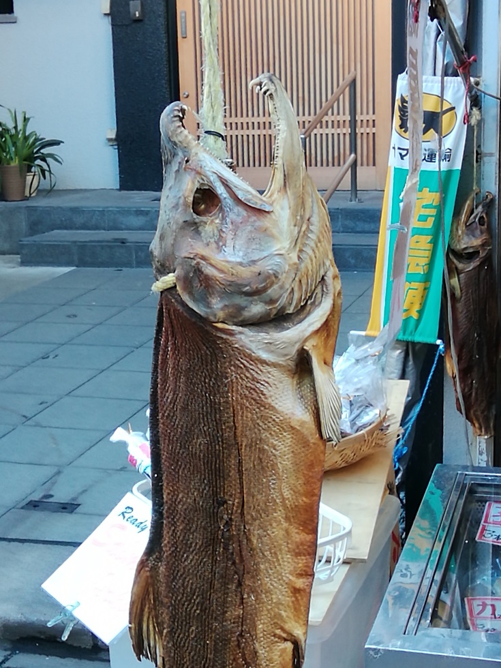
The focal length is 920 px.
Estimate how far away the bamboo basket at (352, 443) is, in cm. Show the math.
Edges: (324, 471), (385, 416)
Real size: about 22.1 cm
Size in pixels = sqrt((385 - 324)^2 + (471 - 416)^2) = 82 px
Distance from the camera = focal length * real size / size in pixels = 920 * 22.1 / 82 = 248.0 cm
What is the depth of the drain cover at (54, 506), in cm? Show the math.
Edges: (24, 504), (77, 508)
Real size: about 24.6 cm
Size in pixels = sqrt((77 - 24)^2 + (508 - 504)^2) = 53 px
Distance from the camera = focal length * real size / size in pixels = 920 * 24.6 / 53 = 427.0 cm
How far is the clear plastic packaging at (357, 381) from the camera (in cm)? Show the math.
Edges: (359, 331), (358, 432)
Real size: about 29.6 cm
Size in pixels = sqrt((359 - 358)^2 + (432 - 331)^2) = 101 px
Distance from the camera = focal length * real size / size in pixels = 920 * 29.6 / 101 = 269.6 cm
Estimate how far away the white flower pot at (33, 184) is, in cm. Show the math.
Edges: (33, 171), (30, 197)
Real size: about 30.4 cm
Size in pixels = sqrt((33 - 30)^2 + (197 - 171)^2) = 26 px
Distance from the camera = focal length * real size / size in pixels = 920 * 30.4 / 26 = 1075.7 cm
